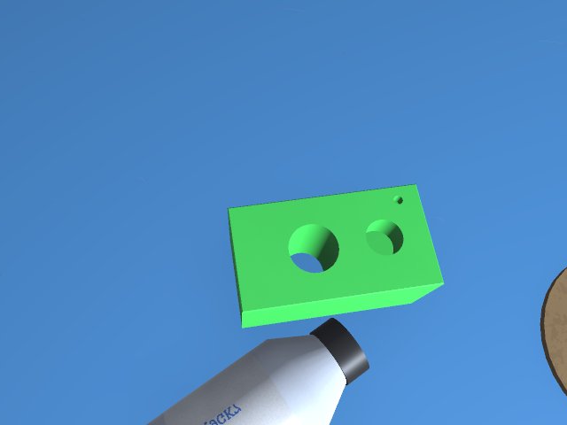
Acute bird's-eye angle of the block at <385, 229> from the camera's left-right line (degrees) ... 10
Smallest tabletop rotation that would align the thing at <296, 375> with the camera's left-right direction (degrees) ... 36
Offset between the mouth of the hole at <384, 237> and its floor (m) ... 0.017
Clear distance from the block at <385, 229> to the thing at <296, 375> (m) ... 0.005
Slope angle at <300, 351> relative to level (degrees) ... 42
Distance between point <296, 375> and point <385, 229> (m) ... 0.087
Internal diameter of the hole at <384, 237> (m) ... 0.018
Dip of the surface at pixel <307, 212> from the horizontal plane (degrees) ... 0
